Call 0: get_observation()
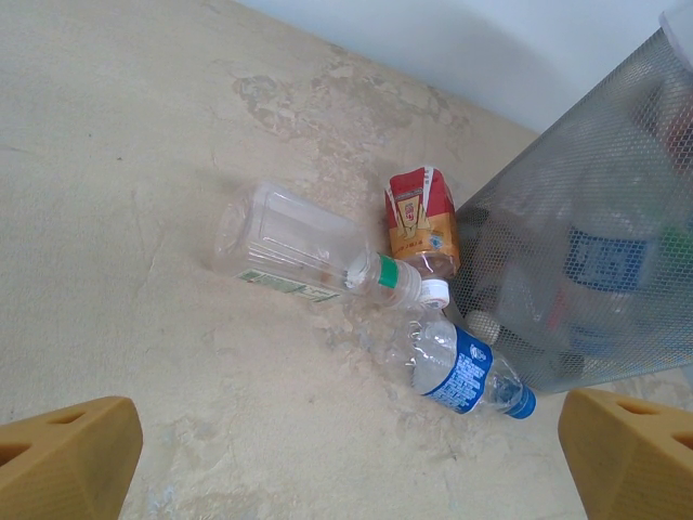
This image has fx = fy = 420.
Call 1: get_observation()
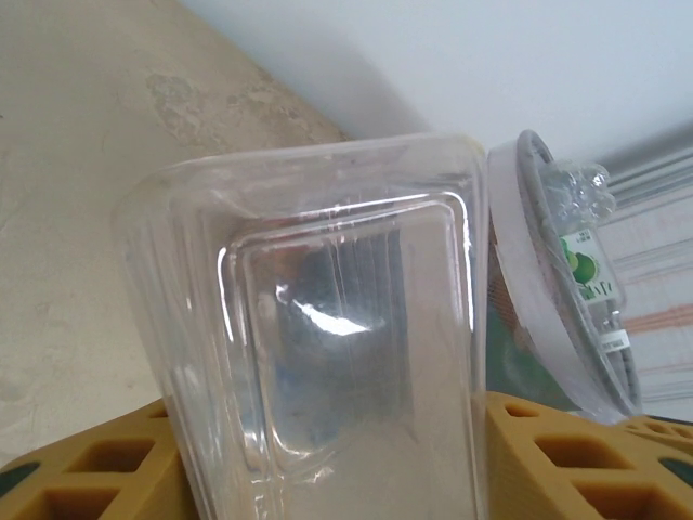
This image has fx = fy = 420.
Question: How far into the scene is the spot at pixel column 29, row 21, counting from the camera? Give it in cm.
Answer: 34.4 centimeters

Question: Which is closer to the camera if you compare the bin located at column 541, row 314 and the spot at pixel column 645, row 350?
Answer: the bin located at column 541, row 314

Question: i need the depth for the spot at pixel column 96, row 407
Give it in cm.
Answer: 29.0 centimeters

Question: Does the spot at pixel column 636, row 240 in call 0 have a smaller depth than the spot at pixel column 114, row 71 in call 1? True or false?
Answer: true

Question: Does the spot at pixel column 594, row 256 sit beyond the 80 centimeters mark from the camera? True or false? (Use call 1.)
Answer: false

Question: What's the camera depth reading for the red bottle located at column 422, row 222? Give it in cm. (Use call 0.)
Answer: 36.6 centimeters

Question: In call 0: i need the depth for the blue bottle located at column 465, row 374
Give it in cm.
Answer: 31.7 centimeters

